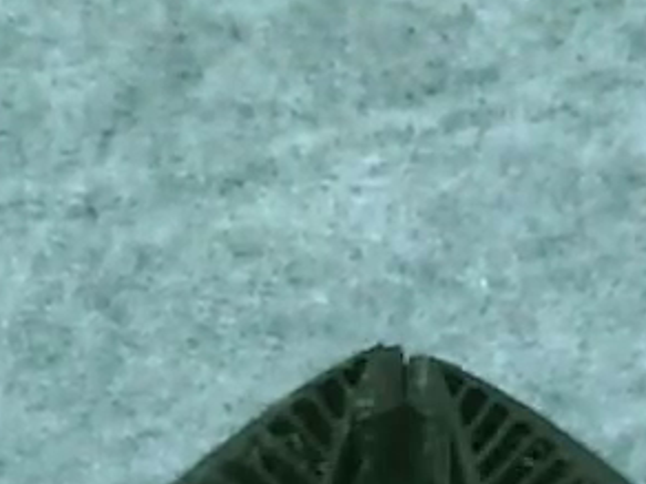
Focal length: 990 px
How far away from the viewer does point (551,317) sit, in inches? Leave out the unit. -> 5.0
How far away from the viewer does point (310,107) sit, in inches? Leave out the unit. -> 5.4
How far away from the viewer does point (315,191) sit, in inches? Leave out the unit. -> 5.3
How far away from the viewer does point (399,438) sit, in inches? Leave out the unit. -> 4.5
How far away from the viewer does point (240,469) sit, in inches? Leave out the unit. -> 4.1
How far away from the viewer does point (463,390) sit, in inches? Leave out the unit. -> 4.4
